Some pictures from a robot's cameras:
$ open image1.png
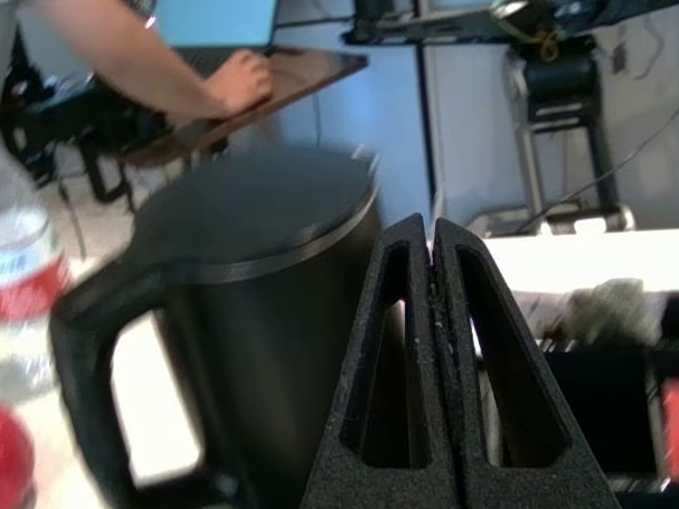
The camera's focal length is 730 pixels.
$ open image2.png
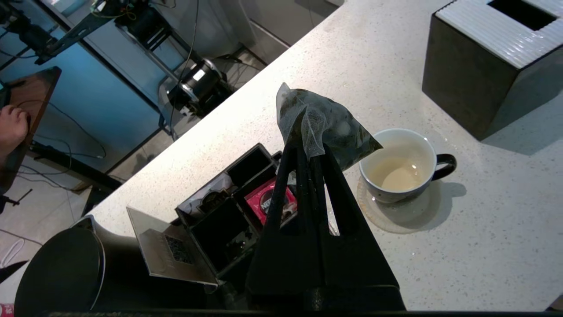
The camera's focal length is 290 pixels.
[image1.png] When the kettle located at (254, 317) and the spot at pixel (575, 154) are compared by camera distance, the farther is the spot at pixel (575, 154).
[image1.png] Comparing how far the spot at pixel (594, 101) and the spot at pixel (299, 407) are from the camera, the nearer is the spot at pixel (299, 407).
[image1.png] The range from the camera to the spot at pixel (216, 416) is 15 in.
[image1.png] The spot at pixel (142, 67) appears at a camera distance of 42 in.
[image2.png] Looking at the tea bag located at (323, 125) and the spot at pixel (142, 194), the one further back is the spot at pixel (142, 194).
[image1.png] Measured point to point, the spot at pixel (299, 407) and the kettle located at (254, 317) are 2 in apart.
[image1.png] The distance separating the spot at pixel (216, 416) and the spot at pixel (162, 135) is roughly 36 in.
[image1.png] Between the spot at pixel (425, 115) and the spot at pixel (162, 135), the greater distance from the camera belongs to the spot at pixel (425, 115).
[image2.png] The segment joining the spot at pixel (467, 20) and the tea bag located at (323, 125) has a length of 14 in.
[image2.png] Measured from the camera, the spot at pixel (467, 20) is 14 in away.
